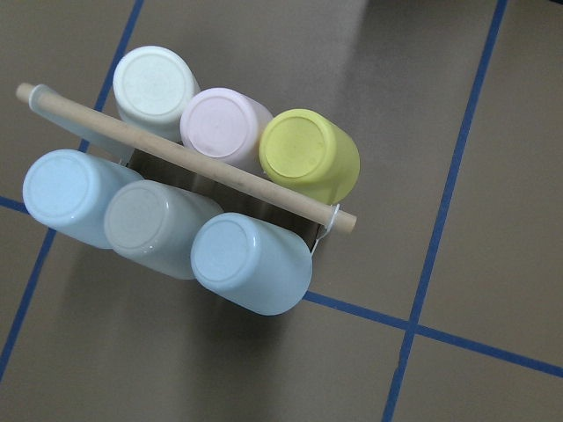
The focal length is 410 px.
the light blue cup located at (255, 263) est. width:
63 mm
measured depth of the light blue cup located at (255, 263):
274 mm
